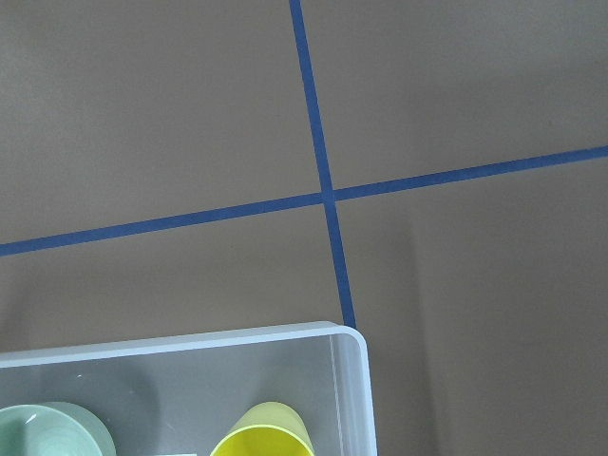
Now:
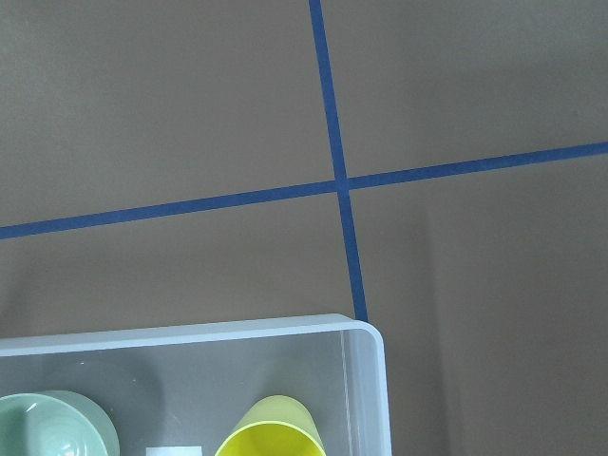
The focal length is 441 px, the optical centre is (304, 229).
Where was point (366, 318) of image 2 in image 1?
[354, 325]
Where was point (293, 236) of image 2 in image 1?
[282, 246]
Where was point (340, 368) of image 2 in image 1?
[330, 373]
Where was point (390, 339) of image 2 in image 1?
[377, 344]
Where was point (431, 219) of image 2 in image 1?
[414, 228]
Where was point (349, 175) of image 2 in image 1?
[334, 187]
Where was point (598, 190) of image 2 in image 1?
[573, 196]
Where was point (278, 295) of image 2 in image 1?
[269, 304]
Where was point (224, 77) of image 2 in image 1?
[213, 96]
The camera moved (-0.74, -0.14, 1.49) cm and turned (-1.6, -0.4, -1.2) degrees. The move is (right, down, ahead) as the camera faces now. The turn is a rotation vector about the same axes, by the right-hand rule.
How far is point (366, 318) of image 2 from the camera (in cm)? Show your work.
Same point in image 1: (354, 325)
Lens distortion: small
Corrected for the turn = (354, 325) rotated by (1.6, 0.4, 1.2) degrees = (355, 313)
Disparity in x = 355 - 366 = -11 px
Pixels from centre = 355 - 304 = 51 px
Depth = (focal length × move right - pixels from centre × move ahead) / disparity = (441 × (-0.74) - 51 × 1.49) / (-11) = (-326.34 - 75.99) / (-11) = -402.33 / (-11) = 36.6 cm
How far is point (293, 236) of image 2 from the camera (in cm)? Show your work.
Same point in image 1: (282, 246)
Lens distortion: small
Corrected for the turn = (282, 246) rotated by (1.6, 0.4, 1.2) degrees = (285, 233)
Disparity in x = 285 - 293 = -8 px, too small to triangulate
Depth ≈ 36.5 cm
